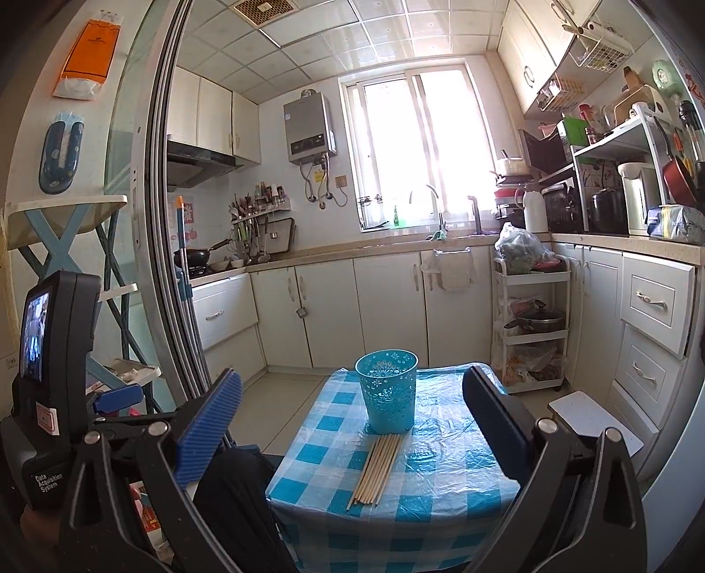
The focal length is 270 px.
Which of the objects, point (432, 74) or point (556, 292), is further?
point (432, 74)

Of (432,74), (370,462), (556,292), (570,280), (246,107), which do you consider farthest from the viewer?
(246,107)

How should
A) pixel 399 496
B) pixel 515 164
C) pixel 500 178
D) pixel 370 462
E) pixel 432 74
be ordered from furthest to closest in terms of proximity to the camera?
pixel 432 74 → pixel 500 178 → pixel 515 164 → pixel 370 462 → pixel 399 496

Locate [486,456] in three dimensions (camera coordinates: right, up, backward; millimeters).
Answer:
(248, -297, -391)

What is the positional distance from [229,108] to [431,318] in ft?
6.930

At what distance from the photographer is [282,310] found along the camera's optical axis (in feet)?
5.453

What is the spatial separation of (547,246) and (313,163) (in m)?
1.711

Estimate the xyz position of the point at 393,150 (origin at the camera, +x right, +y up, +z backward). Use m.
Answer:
(0.314, 1.097, -1.831)

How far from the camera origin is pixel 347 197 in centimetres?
192.9

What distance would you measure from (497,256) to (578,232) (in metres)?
0.528

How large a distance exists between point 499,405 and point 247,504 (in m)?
0.427

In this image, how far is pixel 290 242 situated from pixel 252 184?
652 millimetres

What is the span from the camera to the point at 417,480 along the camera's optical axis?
381 millimetres

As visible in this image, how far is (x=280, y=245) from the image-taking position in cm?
201.7

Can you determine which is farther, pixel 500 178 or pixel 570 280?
pixel 500 178

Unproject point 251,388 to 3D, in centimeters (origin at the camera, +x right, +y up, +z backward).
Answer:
(-65.8, -61.0, -162.0)

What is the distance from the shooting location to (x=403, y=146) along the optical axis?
1803 mm

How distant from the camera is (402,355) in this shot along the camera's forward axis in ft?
1.940

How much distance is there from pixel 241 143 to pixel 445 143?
157.1cm

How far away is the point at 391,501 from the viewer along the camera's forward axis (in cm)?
34.0

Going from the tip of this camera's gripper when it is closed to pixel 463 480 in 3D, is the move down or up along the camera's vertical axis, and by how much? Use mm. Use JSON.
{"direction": "down", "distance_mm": 276}

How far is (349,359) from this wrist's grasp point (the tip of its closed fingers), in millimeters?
1531

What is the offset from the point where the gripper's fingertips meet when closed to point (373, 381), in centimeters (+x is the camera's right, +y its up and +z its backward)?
(3.9, -12.5, -36.4)

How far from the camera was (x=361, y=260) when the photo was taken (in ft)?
4.787

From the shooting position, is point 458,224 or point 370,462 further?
point 458,224

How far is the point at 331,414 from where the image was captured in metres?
0.629

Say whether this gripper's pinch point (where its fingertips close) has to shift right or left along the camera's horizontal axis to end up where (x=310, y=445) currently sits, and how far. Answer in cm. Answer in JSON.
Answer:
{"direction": "left", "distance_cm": 9.0}
